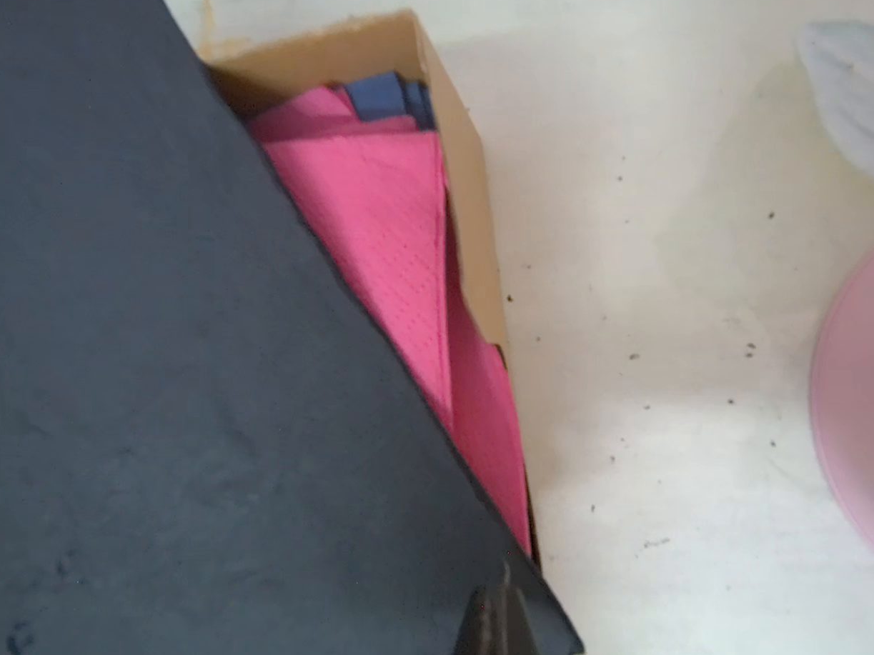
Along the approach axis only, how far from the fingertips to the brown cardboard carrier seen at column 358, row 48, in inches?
2.1 in
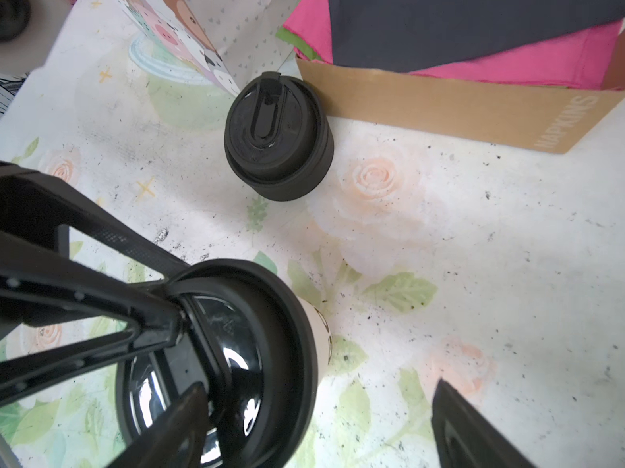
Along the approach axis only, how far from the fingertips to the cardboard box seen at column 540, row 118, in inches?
4.9 in
